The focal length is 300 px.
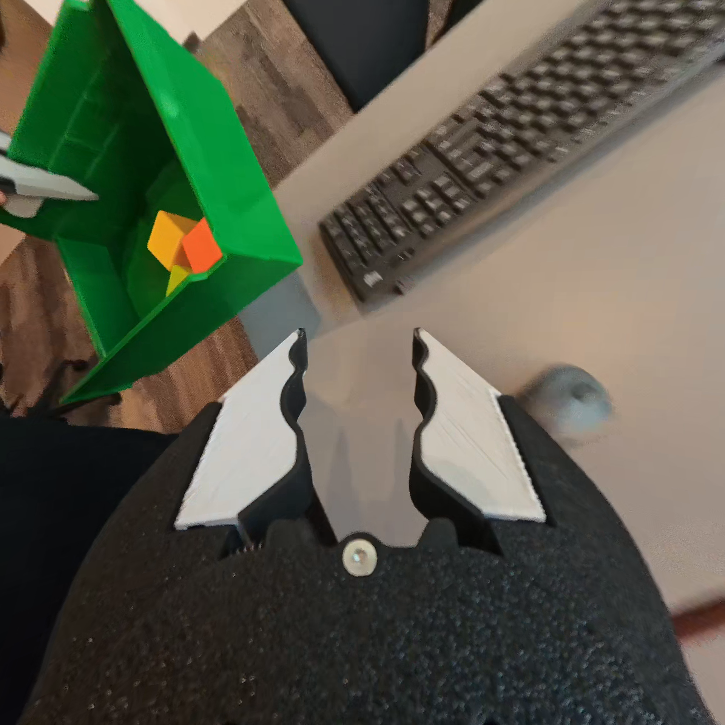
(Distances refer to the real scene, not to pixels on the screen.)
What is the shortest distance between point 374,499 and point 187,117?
0.359 metres

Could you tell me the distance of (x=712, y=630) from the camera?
0.216 meters

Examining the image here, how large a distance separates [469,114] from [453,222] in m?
0.129

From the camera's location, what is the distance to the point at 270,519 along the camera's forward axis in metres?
0.066

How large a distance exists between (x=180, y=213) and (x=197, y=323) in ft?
0.488

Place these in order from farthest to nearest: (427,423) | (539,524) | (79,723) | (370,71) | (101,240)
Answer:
(370,71) → (101,240) → (427,423) → (539,524) → (79,723)

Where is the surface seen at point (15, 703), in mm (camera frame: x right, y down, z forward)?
(-197, 194, 173)

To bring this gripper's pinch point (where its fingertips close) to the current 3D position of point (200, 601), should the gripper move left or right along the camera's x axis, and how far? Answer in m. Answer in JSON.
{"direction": "left", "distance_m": 0.024}

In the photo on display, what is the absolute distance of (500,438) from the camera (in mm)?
80

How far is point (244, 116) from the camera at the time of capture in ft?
5.400

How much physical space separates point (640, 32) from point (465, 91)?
0.153 metres

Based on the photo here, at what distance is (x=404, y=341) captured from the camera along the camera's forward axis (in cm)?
33.1

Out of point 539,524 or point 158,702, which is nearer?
point 158,702

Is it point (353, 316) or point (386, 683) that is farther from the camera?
point (353, 316)

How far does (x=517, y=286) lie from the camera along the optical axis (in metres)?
0.298

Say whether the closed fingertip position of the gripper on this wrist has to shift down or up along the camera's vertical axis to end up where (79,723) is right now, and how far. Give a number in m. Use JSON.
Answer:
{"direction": "down", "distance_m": 0.057}

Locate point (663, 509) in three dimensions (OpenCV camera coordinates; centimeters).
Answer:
(23.3, 11.4, 23.5)

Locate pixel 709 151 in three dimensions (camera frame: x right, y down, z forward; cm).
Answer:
(29.7, -18.0, 26.0)

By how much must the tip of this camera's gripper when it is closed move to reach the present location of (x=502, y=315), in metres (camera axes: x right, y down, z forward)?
(0.138, -0.033, 0.146)

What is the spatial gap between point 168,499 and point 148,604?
19mm

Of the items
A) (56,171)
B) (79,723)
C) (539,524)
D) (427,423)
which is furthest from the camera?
(56,171)

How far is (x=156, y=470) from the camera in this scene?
7.1 centimetres

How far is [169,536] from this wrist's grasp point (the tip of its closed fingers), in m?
0.112

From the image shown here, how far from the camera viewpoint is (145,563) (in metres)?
0.054

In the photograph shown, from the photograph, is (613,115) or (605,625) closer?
(605,625)

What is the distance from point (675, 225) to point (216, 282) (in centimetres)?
38.4

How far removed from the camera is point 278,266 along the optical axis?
258mm
